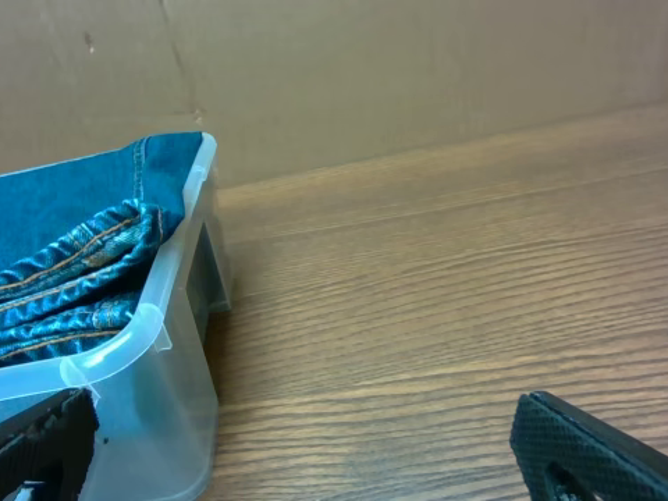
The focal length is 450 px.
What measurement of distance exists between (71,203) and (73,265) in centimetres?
11.8

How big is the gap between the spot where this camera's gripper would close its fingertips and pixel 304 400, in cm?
22.3

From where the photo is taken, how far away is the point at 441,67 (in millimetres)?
585

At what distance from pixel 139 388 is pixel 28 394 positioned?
4.4 centimetres

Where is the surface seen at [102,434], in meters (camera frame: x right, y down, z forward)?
(-0.108, 0.086, 0.203)

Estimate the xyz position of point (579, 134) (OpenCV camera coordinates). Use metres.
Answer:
(0.308, -0.147, 0.587)

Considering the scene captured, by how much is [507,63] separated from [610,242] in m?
0.306

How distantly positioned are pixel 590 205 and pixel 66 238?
17.60 inches

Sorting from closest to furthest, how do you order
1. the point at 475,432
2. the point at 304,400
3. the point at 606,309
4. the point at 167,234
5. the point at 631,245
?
1. the point at 167,234
2. the point at 475,432
3. the point at 304,400
4. the point at 606,309
5. the point at 631,245

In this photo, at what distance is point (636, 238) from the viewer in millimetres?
395

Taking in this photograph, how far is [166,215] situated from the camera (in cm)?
23.1

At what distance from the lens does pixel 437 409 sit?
0.285 metres

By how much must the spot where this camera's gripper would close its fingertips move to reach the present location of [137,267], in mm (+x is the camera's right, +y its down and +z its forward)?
(-96, -25, 133)

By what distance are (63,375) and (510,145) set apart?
56.9 centimetres

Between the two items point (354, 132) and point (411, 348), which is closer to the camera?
point (411, 348)

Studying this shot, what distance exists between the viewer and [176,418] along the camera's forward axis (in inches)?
9.00

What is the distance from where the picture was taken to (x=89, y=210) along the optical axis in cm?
30.7

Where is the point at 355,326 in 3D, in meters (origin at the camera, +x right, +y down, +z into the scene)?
(0.016, 0.060, 0.359)

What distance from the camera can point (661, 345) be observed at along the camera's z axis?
0.301 m

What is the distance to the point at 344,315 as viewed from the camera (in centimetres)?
37.0

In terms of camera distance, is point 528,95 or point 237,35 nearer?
point 237,35

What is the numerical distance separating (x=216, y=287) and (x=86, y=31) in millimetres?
368

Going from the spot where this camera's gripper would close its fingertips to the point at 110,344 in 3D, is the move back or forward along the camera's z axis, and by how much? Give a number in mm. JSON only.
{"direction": "forward", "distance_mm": 79}

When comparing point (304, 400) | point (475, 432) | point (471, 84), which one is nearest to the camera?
point (475, 432)

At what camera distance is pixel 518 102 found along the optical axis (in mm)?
620

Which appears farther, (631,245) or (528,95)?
(528,95)

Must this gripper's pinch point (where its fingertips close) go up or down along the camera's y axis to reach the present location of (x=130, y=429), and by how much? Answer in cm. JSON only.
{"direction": "down", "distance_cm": 5.0}
